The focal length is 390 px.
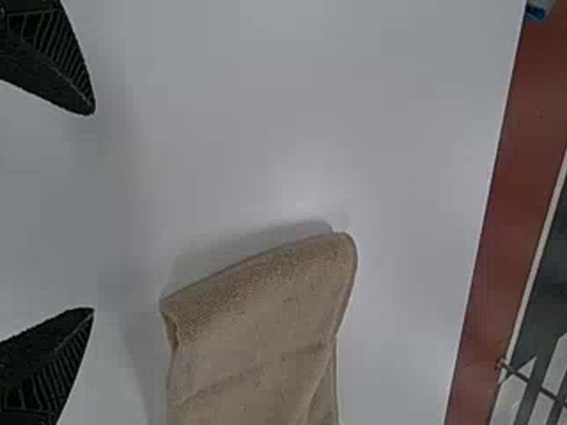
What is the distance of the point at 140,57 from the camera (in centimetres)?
21.9

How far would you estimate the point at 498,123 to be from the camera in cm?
46.1

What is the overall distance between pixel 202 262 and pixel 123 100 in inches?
5.23

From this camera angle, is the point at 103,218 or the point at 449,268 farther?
the point at 449,268

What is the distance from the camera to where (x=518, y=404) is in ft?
12.597

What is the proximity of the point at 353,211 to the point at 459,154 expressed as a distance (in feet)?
0.512

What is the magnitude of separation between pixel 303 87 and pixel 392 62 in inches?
3.75

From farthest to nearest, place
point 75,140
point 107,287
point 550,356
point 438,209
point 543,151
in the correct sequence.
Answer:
point 550,356
point 543,151
point 438,209
point 107,287
point 75,140

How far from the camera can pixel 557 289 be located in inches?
130.19

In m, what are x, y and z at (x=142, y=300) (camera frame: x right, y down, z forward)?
(-0.104, 0.065, 0.273)

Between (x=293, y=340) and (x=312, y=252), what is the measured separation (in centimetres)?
9.6

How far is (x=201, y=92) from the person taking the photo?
0.812 ft

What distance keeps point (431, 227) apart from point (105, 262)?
35.7cm

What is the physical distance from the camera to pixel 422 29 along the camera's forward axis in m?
0.344

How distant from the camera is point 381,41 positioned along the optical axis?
32.2 cm

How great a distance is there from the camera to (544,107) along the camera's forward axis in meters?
2.231

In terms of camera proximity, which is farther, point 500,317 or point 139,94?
point 500,317

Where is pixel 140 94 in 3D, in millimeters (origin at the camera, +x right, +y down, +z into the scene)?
(-87, -72, 226)

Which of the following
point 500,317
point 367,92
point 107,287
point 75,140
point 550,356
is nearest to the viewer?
point 75,140

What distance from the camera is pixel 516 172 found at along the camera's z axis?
2.290 m

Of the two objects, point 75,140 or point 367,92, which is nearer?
point 75,140

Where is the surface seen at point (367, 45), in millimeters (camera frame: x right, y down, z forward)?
(67, -135, 315)

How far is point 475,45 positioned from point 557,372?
4.847m
